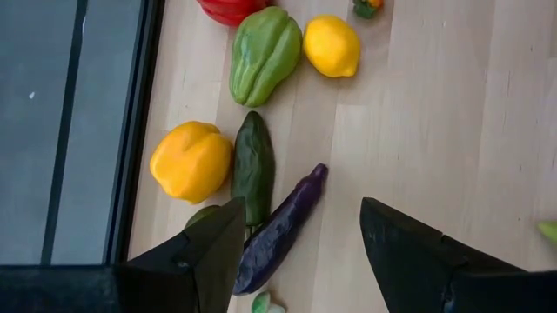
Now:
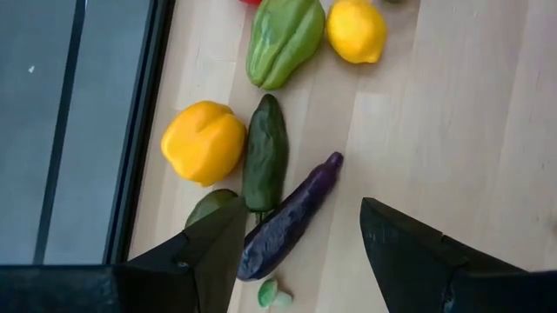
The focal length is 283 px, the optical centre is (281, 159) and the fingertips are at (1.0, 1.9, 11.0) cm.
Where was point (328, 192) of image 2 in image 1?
[314, 204]
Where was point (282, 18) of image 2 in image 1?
[259, 39]
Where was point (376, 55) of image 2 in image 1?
[352, 69]
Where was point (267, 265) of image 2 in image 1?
[258, 279]
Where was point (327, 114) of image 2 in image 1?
[310, 127]
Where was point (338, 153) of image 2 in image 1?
[322, 165]
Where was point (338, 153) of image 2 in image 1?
[323, 165]
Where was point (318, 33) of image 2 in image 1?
[295, 50]
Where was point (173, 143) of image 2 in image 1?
[161, 165]
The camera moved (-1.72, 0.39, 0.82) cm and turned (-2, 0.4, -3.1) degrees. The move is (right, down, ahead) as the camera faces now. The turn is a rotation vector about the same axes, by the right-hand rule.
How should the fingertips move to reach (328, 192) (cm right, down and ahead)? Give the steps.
Match in image 1: (314, 204)
Lens distortion: small
Without the rotation = (314, 204) rotated by (2, -0.4, 3.1) degrees = (310, 196)
Shift in x = 310 - 328 = -18 px
Pixels from centre = 310 - 281 = 29 px
Depth = (focal length · move right - pixels from centre · move ahead) / shift = (283 · (-1.72) - 29 · 0.82) / (-18) = (-486.76 - 23.78) / (-18) = -510.54 / (-18) = 28.4 cm
Right of the camera = (x - centre x) · depth / focal length = (328 - 281) · 28.4 / 283 = 4.7 cm
Down from the camera = (y - centre y) · depth / focal length = (192 - 159) · 28.4 / 283 = 3.3 cm
Offset = (right, down, depth) - fingertips = (4.7, 3.3, 28.4) - (1.0, 1.9, 11.0) = (3.7, 1.4, 17.4) cm
Between the fingers? no
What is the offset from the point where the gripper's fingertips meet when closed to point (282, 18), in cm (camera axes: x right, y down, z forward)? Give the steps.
Match in image 1: (259, 39)
Lens distortion: small
Without the rotation = (259, 39) rotated by (2, -0.4, 3.1) degrees = (264, 26)
Shift in x = 264 - 282 = -18 px
Pixels from centre = 264 - 281 = -17 px
Depth = (focal length · move right - pixels from centre · move ahead) / shift = (283 · (-1.72) - (-17) · 0.82) / (-18) = (-486.76 - (-13.94)) / (-18) = -472.82 / (-18) = 26.3 cm
Right of the camera = (x - centre x) · depth / focal length = (282 - 281) · 26.3 / 283 = 0.1 cm
Down from the camera = (y - centre y) · depth / focal length = (18 - 159) · 26.3 / 283 = -13.1 cm
Offset = (right, down, depth) - fingertips = (0.1, -13.1, 26.3) - (1.0, 1.9, 11.0) = (-0.9, -15.0, 15.3) cm
Between the fingers? no
